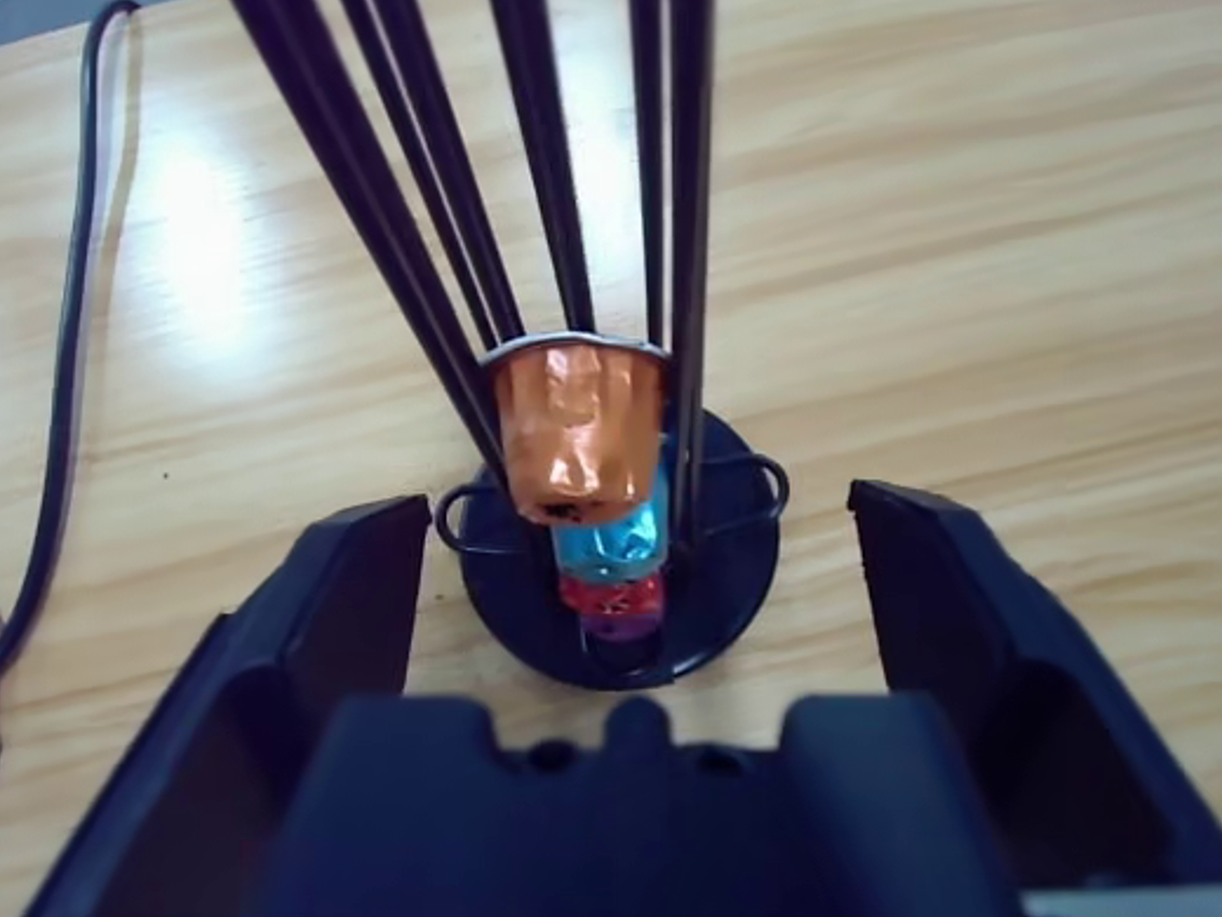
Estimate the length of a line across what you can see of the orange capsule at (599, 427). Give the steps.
Real size ≈ 2.5 cm
Endpoints: (501, 427), (659, 427)
Size in the image = 659 - 501 = 158 px
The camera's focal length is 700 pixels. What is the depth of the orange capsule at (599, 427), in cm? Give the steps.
Depth = focal length × real size / size in the image = 700 × 2.5 / 158 = 11.1 cm
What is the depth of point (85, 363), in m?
0.283
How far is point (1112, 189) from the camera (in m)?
0.298
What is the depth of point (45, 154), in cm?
32.7
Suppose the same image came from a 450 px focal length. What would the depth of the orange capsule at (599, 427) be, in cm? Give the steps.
Depth = focal length × real size / size in the image = 450 × 2.5 / 158 = 7.1 cm
